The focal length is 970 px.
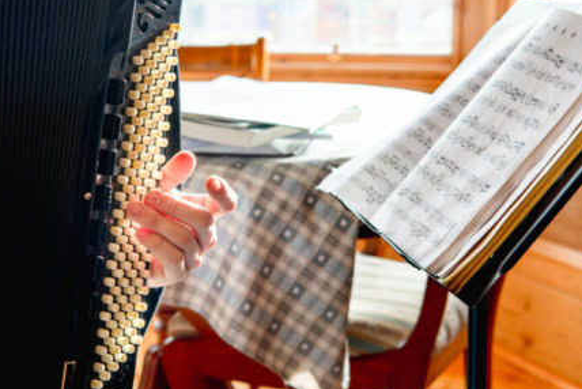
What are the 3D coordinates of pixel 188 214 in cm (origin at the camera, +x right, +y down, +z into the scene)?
(-11, 2, 103)

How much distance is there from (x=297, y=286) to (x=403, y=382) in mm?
249

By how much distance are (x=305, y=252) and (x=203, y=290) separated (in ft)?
0.54

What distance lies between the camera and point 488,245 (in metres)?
0.87

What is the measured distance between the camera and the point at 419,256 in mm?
903

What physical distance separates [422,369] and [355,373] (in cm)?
10

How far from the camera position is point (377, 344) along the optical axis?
1.54m

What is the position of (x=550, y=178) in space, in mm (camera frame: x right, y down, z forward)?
(237, -14, 882)

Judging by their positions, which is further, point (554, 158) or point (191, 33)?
point (191, 33)

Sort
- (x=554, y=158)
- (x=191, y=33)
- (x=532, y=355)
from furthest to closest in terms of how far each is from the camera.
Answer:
1. (x=191, y=33)
2. (x=532, y=355)
3. (x=554, y=158)

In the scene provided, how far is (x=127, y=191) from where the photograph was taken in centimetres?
97

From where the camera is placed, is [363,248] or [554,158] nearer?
[554,158]

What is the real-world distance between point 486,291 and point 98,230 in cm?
38

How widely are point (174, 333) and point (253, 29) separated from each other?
1.58m

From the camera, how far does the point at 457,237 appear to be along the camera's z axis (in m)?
0.89

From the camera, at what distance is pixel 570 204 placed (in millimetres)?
2417

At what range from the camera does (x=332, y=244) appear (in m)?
1.40

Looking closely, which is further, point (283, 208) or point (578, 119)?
point (283, 208)

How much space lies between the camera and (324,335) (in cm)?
142

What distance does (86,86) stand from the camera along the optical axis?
3.00 ft

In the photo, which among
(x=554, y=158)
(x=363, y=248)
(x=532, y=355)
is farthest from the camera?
(x=532, y=355)

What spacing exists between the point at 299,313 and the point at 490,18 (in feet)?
4.85

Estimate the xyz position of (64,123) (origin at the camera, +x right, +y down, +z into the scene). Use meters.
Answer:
(-0.21, -0.07, 0.91)
